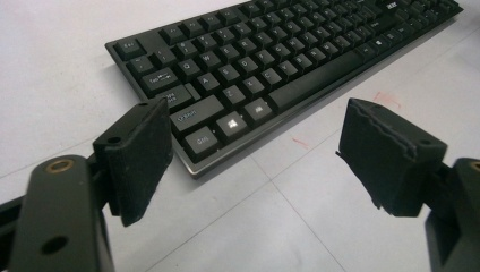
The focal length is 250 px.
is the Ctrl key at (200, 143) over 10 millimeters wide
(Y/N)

Y

